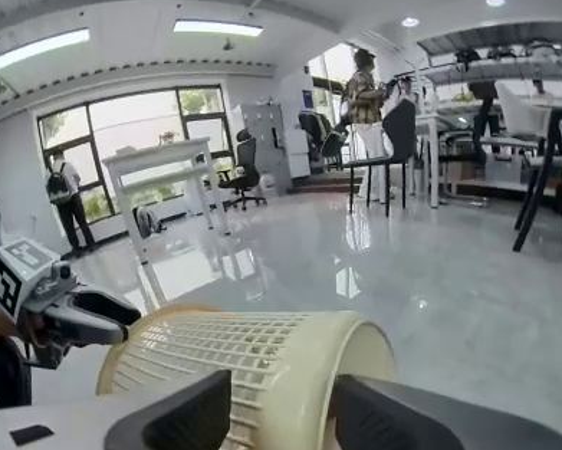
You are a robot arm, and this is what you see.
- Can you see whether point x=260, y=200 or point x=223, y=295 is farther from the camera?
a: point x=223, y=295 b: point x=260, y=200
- b
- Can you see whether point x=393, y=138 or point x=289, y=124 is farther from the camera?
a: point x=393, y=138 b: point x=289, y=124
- b
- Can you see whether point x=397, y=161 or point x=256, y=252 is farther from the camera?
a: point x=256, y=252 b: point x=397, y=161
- b
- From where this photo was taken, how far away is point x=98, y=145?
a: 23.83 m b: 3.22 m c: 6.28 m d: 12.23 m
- b
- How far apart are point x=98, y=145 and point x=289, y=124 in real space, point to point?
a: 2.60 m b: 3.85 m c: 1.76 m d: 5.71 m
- b
